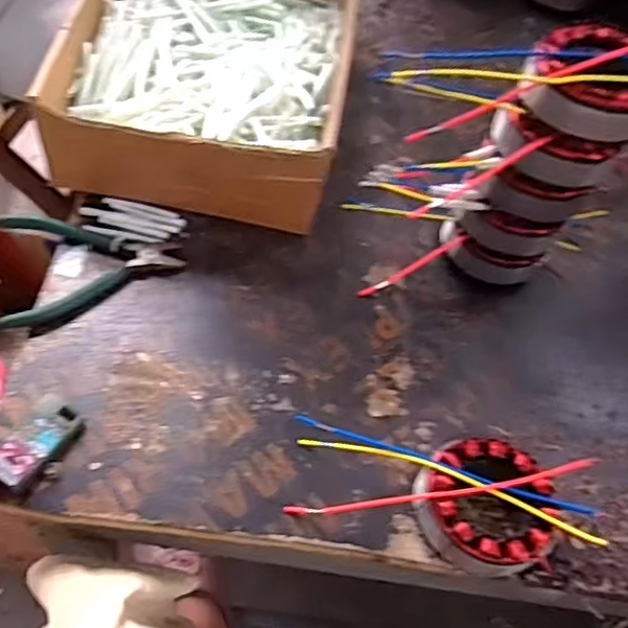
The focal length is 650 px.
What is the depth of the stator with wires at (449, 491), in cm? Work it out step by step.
Edge pixels: (285, 507), (607, 548)
Real size ≈ 21.6 cm
Apparent size = √((607 - 285)² + (548 - 507)²) = 325 px
Depth = focal length × real size / apparent size = 650 × 21.6 / 325 = 43.2 cm
